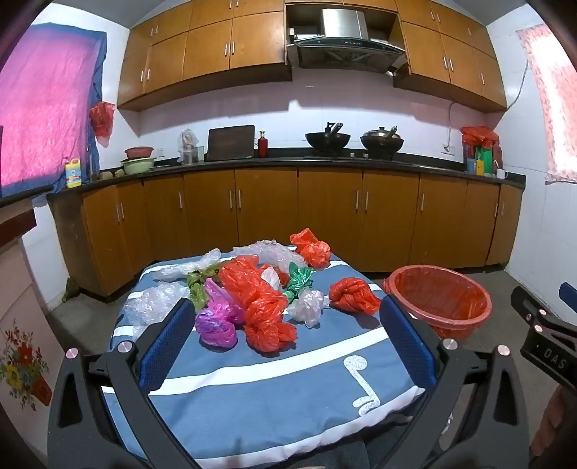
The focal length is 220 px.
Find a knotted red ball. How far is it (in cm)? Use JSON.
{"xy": [353, 294], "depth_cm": 37.1}
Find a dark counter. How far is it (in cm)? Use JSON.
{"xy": [289, 162], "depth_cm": 122.2}
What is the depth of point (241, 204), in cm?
133.9
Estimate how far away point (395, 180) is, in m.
1.187
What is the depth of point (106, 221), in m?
1.051
